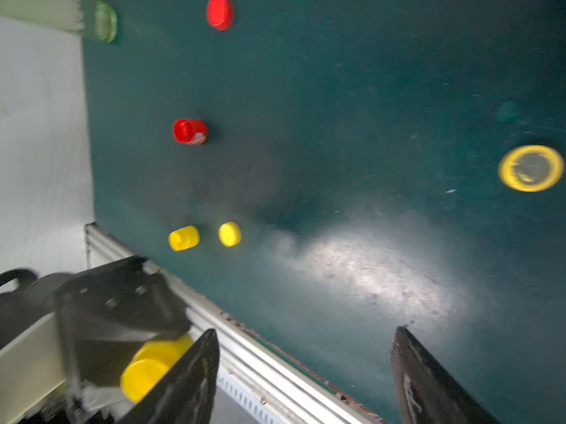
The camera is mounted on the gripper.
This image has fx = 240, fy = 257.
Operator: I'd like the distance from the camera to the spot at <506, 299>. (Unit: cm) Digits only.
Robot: 19.7
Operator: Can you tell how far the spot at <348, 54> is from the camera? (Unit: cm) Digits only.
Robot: 23.9
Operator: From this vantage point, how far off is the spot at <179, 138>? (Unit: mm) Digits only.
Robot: 347
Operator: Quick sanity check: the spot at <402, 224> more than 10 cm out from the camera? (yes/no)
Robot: yes
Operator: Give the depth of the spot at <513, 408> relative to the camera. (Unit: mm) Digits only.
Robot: 207
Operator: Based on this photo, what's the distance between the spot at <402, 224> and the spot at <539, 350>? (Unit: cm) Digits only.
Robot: 14.6
